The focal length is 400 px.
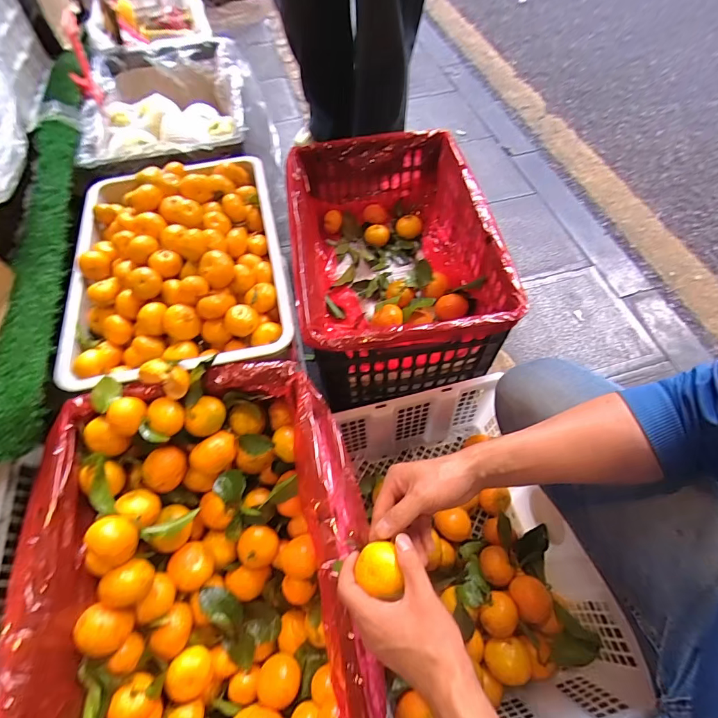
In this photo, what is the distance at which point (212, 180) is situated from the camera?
2.360 ft

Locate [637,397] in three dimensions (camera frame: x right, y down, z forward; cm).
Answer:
(29.2, 4.0, 41.6)

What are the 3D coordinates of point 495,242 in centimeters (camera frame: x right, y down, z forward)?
(22.5, -19.1, 65.2)

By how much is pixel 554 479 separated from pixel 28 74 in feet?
3.77

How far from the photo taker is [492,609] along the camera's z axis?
1.911ft

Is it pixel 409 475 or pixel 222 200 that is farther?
pixel 222 200

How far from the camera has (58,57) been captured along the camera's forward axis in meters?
0.86

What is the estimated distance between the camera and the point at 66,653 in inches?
18.05

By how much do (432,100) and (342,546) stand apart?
1.75m

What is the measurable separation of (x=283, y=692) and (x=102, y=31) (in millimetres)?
1779

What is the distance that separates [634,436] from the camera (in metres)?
0.40

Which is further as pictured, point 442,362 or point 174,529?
point 442,362

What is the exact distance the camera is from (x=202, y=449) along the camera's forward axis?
0.56m

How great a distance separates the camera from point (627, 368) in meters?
0.89

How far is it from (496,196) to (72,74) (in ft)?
3.70

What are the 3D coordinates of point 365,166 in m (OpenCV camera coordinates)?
(0.013, -0.424, 0.877)

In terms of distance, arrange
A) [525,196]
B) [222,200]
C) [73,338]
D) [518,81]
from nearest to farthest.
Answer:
[73,338] < [222,200] < [525,196] < [518,81]

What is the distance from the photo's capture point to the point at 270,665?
1.844 feet

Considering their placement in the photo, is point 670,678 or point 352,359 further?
point 352,359

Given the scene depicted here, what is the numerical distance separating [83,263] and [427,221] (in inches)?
27.54

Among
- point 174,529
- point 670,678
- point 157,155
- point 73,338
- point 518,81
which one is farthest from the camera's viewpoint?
point 518,81

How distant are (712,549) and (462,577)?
332mm

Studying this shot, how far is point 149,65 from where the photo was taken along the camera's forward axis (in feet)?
3.61
